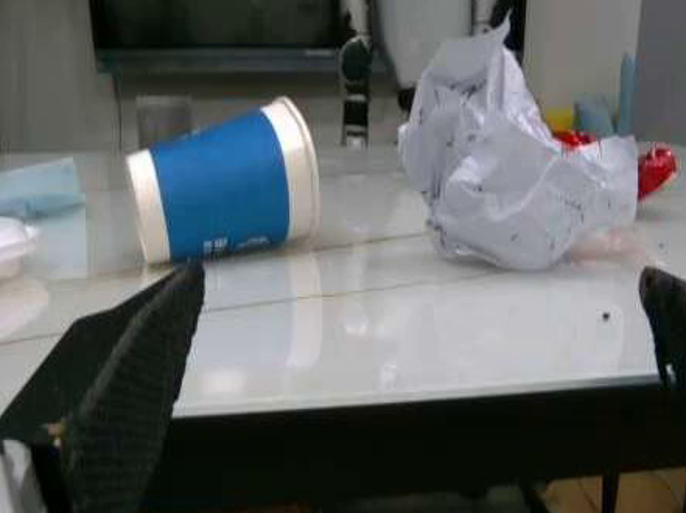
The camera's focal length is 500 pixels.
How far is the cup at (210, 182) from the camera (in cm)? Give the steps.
Physical span ≈ 11.9 cm
Edges: (135, 196), (316, 164)
Span in the image = √((316 - 135)² + (196 - 164)²) = 184 px
Depth = focal length × physical span / span in the image = 500 × 11.9 / 184 = 32.3 cm
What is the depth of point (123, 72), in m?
2.241
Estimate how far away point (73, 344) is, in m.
0.086
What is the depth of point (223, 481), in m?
0.211
